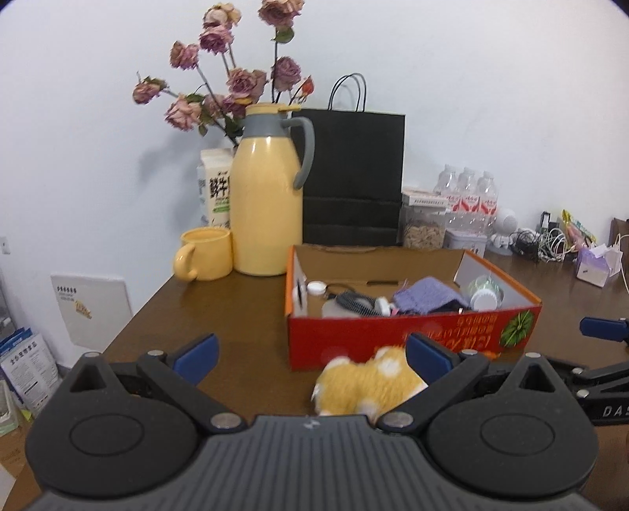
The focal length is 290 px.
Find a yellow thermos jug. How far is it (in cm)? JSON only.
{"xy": [267, 178], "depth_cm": 48.2}
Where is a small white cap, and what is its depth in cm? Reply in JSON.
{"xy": [483, 300], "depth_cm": 36.1}
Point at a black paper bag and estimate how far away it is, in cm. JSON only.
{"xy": [352, 195], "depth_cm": 63.6}
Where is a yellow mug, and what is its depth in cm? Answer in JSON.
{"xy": [204, 256], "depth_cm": 49.5}
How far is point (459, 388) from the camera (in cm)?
7.1
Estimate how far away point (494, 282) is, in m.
0.406
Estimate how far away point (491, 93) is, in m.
0.625
